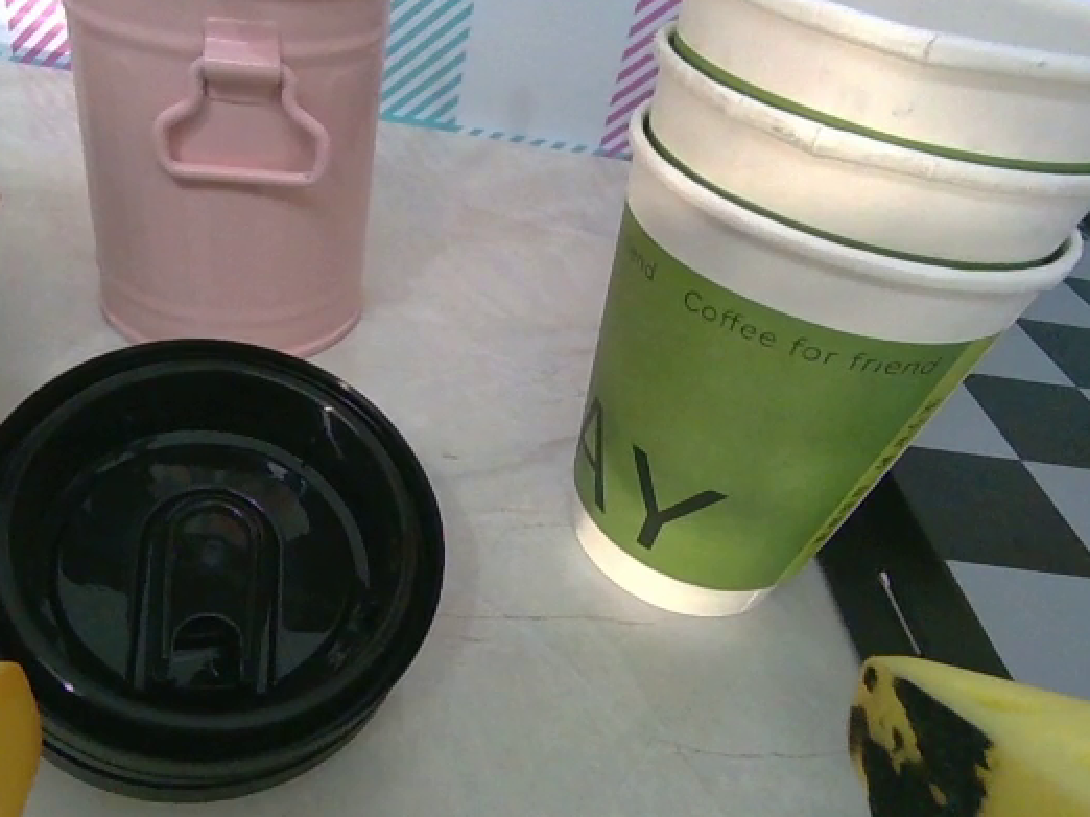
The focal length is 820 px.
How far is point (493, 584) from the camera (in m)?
0.21
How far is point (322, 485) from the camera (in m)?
0.19
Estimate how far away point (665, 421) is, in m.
0.18
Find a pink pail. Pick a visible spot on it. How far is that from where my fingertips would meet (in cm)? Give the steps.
Where the fingertips would meet: at (444, 703), depth ≈ 9.3 cm
Pink pail: at (222, 141), depth ≈ 21.7 cm
Ahead = object depth − fingertip depth = 21.7 − 9.3 = 12.4 cm
Right of the fingertips ≈ -5.7 cm
Down from the fingertips ≈ -10.2 cm
Straight-line distance = √(ahead² + right² + down²) = √(12.4² + (-5.7)² + (-10.2)²) = 17.0 cm
